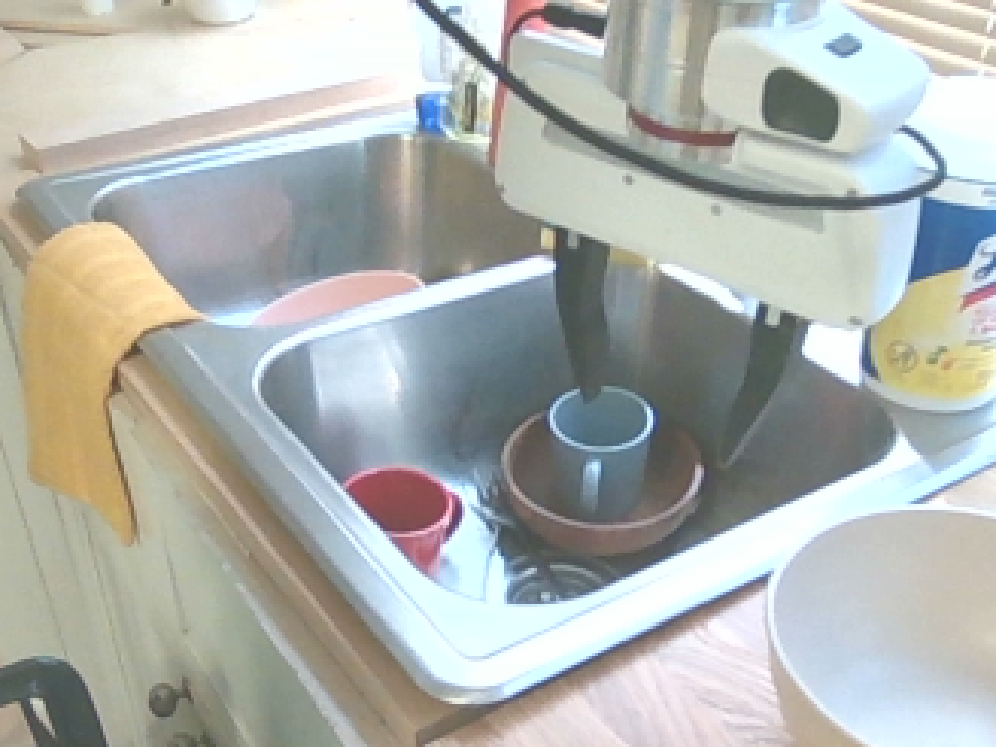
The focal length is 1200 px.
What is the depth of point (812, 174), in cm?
45.5
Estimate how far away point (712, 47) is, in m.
0.435
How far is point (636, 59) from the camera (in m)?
0.454
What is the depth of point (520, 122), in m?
0.535
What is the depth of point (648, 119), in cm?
47.9
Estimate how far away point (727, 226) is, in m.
0.492
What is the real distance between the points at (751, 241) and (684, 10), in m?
0.098
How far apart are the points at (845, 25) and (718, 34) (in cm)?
5.3
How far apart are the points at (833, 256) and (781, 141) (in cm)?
5.0
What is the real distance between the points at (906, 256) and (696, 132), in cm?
9.4
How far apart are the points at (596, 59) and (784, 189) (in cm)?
10.4
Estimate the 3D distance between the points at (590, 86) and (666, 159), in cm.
4.5
